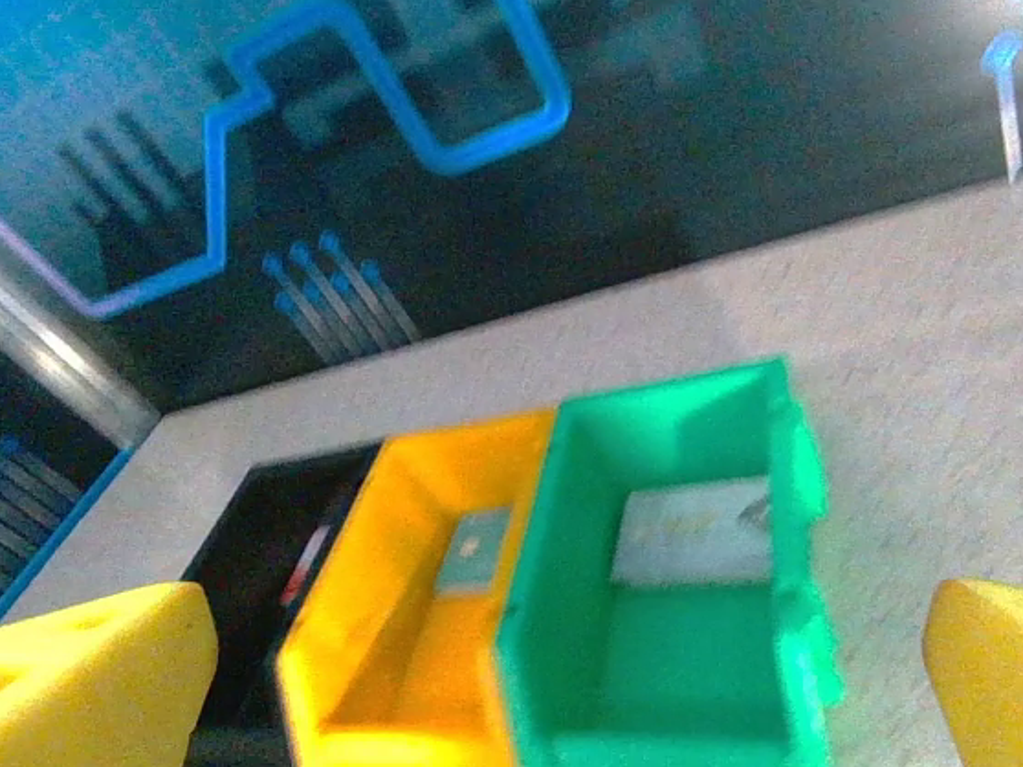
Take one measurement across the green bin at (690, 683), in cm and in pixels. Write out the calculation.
True size ≈ 12.0 cm
Edge pixels: (511, 597), (809, 571)
Size in pixels = sqrt((809 - 511)^2 + (597 - 571)^2) = 299 px
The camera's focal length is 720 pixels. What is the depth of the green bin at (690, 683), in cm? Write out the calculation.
Distance = focal length * true size / size in pixels = 720 * 12.0 / 299 = 28.9 cm
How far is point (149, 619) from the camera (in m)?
0.081
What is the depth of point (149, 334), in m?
0.775
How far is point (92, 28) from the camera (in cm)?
54.8
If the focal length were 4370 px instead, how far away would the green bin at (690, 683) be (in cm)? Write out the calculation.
Distance = focal length * true size / size in pixels = 4370 * 12.0 / 299 = 175.4 cm
